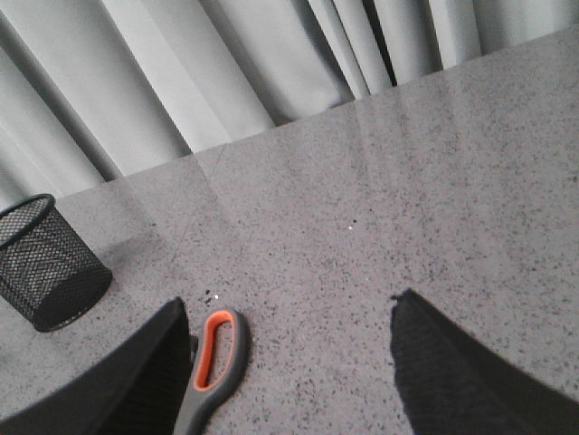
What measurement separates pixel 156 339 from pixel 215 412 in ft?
0.664

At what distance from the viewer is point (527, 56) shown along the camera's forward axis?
0.476 meters

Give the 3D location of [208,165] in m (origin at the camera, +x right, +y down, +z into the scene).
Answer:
(-0.110, -0.056, 0.578)

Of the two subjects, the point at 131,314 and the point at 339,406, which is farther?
the point at 131,314

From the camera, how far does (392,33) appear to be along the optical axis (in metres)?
0.540

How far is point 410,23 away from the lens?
53.0 centimetres

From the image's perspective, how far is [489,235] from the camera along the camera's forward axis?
29.4cm

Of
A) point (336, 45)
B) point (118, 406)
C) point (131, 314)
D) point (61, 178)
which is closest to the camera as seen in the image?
point (118, 406)

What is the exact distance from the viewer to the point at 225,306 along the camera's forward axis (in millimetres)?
339

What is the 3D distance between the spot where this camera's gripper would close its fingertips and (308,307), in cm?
19.2

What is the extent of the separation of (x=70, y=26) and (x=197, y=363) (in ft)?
1.565

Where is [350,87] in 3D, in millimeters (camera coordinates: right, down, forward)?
(75, -158, 581)

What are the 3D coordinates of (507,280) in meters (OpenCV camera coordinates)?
(0.125, 0.042, 0.260)

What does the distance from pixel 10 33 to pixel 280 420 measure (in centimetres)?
61.6

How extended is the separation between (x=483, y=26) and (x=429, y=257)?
37.6 cm

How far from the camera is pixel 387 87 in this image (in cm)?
57.5

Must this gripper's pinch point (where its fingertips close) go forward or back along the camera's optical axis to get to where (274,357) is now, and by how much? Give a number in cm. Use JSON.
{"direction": "forward", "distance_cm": 16.5}

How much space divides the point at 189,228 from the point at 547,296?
0.331 metres

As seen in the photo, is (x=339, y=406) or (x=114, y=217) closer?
(x=339, y=406)

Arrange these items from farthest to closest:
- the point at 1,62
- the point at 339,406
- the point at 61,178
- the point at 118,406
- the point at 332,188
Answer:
the point at 61,178, the point at 1,62, the point at 332,188, the point at 339,406, the point at 118,406

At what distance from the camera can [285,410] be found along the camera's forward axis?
9.82 inches

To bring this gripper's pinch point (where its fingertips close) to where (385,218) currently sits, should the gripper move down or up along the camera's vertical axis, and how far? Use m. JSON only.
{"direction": "up", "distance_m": 0.023}

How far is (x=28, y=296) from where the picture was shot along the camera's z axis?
0.389m

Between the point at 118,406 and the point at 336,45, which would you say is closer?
the point at 118,406

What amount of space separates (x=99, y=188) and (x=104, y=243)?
189 millimetres

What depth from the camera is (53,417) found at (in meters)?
0.065

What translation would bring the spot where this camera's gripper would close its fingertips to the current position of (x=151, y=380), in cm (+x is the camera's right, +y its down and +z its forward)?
(-2.7, 0.0, -3.4)
